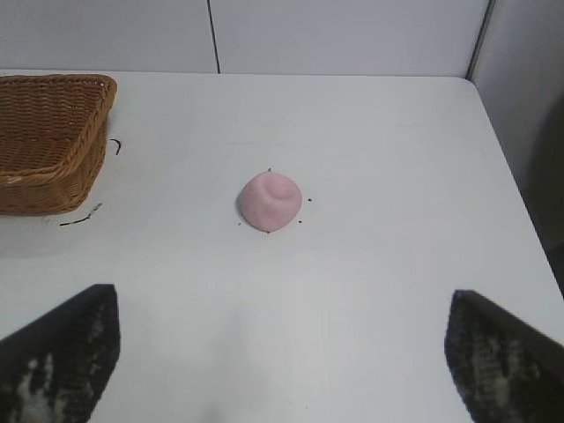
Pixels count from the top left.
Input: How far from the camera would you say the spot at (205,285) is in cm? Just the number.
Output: 42.4
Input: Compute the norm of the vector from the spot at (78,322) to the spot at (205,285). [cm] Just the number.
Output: 33.2
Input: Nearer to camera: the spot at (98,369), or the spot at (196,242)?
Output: spot at (98,369)
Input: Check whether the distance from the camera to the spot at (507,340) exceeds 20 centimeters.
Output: no
